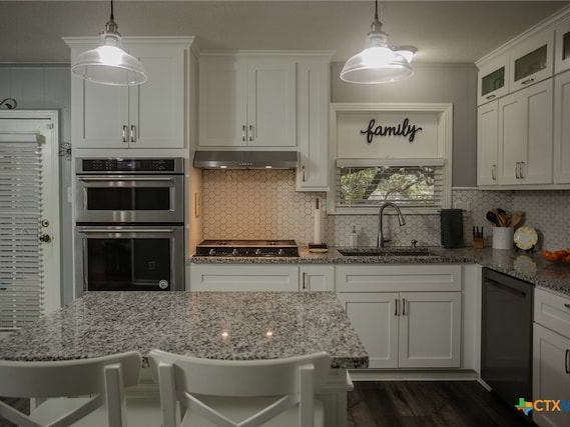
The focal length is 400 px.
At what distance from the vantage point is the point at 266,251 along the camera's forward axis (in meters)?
3.01

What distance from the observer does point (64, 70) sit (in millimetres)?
3484

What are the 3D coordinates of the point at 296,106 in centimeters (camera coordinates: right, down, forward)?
(9, -84, 317)

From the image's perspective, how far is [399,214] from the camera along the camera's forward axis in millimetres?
3294

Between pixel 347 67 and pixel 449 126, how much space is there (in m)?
2.11

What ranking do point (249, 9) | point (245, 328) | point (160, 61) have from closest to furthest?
1. point (245, 328)
2. point (249, 9)
3. point (160, 61)

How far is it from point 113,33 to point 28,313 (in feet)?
9.35

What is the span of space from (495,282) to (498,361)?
1.65 ft

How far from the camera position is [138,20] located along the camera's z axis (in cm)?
263

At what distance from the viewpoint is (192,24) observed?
8.85ft

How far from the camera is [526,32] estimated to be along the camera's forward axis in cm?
279

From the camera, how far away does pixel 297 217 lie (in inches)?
138

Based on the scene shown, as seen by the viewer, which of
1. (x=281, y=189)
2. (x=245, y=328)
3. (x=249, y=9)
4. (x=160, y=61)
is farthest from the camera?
(x=281, y=189)

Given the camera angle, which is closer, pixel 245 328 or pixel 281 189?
pixel 245 328

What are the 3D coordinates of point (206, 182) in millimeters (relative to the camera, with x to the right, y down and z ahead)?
(-674, -268, 3475)

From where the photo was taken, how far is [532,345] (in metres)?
2.25

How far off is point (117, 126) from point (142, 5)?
2.89ft

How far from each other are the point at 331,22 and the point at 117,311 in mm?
2189

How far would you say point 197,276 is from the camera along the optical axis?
2913 mm

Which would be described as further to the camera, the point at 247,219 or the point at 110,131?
the point at 247,219

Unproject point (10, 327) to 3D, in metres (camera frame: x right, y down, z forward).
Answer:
(-2.36, 0.98, 3.44)

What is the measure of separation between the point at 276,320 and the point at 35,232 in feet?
9.60
